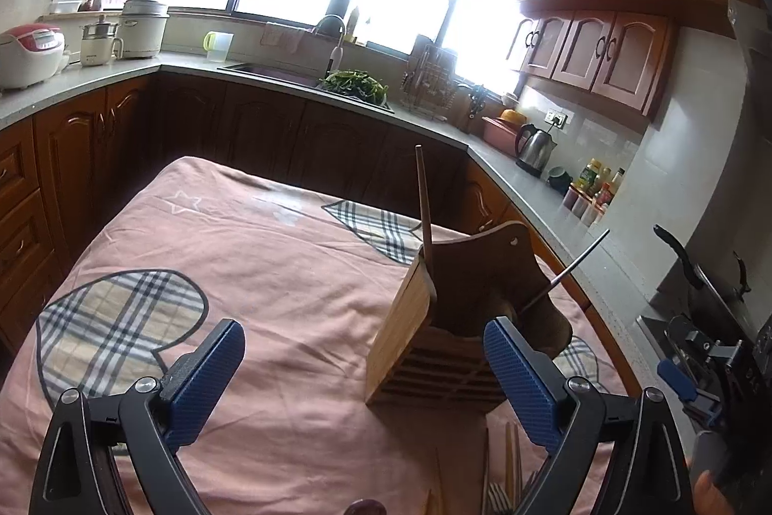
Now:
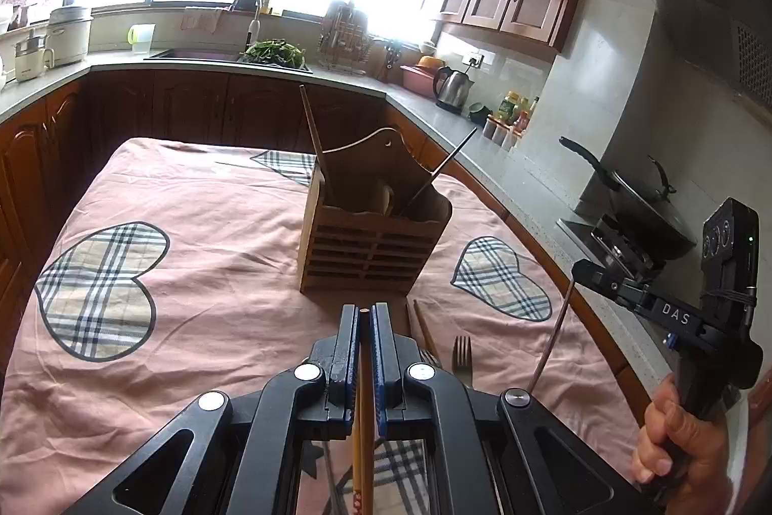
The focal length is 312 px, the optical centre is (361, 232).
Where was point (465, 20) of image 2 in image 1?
[554, 76]
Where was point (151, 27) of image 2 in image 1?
[229, 36]
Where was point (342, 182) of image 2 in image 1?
[449, 285]
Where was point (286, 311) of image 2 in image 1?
[347, 432]
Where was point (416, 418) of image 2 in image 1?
on the gripper
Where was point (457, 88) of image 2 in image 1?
[540, 148]
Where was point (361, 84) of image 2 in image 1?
[443, 131]
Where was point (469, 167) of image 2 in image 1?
[551, 242]
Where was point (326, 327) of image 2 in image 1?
[393, 456]
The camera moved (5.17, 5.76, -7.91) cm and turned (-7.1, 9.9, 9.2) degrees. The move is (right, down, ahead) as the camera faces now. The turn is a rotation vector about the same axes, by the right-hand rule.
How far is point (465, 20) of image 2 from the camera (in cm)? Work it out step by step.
Same point in image 1: (554, 76)
Lens distortion: too large to triangulate
Estimated depth ≈ 117.8 cm
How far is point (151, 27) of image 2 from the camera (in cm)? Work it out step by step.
Same point in image 1: (229, 36)
Lens distortion: too large to triangulate
Estimated depth ≈ 106.5 cm
